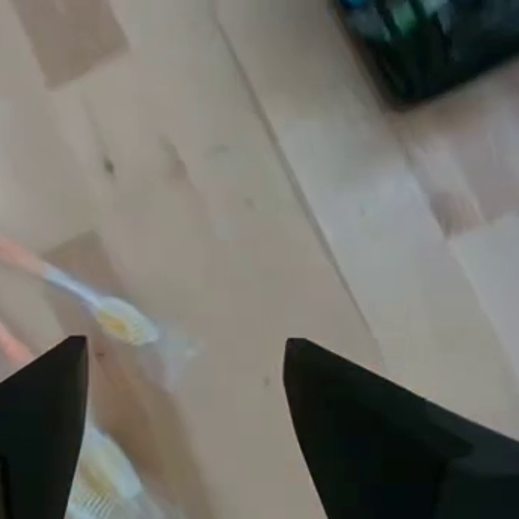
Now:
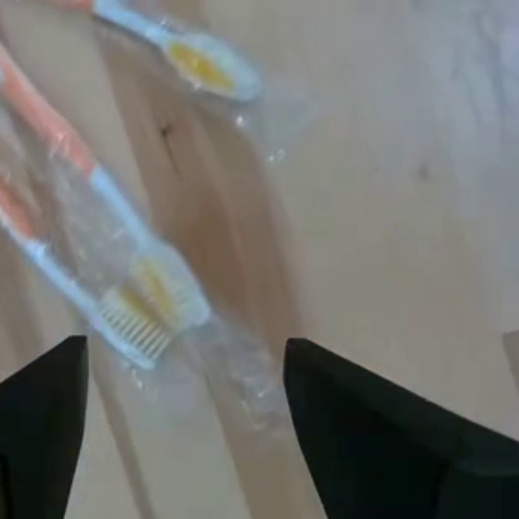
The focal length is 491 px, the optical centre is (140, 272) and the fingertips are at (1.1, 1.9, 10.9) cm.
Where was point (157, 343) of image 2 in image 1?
[105, 509]
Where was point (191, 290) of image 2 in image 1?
[125, 468]
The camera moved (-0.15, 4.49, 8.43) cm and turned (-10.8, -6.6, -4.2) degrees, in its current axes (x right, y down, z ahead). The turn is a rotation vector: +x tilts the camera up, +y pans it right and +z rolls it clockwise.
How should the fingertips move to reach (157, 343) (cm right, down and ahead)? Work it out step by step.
Match in image 1: (105, 509)
Lens distortion: small
Without the rotation = (105, 509) rotated by (10.8, 6.6, 4.2) degrees = (149, 402)
Disparity in y = 402 - 343 = 59 px
Pixels from centre = 402 - 272 = 130 px
Depth = (focal length * move down - pixels from centre * move ahead) / disparity = (491 * 4.49 - 130 * 8.43) / 59 = (2204.59 - 1095.9) / 59 = 1108.69 / 59 = 18.8 cm
Right of the camera = (x - centre x) * depth / focal length = (157 - 140) * 18.8 / 491 = 0.7 cm
Down from the camera = (y - centre y) * depth / focal length = (343 - 272) * 18.8 / 491 = 2.7 cm
Offset = (right, down, depth) - fingertips = (0.7, 2.7, 18.8) - (1.1, 1.9, 10.9) = (-0.4, 0.8, 7.9) cm
Would closing now pinch that exact spot? no
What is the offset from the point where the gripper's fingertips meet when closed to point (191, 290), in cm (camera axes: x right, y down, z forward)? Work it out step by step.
Match in image 1: (125, 468)
Lens distortion: small
Without the rotation = (125, 468) rotated by (10.8, 6.6, 4.2) degrees = (171, 368)
Disparity in y = 368 - 290 = 78 px
Pixels from centre = 368 - 272 = 96 px
Depth = (focal length * move down - pixels from centre * move ahead) / disparity = (491 * 4.49 - 96 * 8.43) / 78 = (2204.59 - 809.28) / 78 = 1395.31 / 78 = 17.9 cm
Right of the camera = (x - centre x) * depth / focal length = (191 - 140) * 17.9 / 491 = 1.9 cm
Down from the camera = (y - centre y) * depth / focal length = (290 - 272) * 17.9 / 491 = 0.7 cm
Offset = (right, down, depth) - fingertips = (1.9, 0.7, 17.9) - (1.1, 1.9, 10.9) = (0.8, -1.2, 7.0) cm
Would closing now pinch that exact spot? no
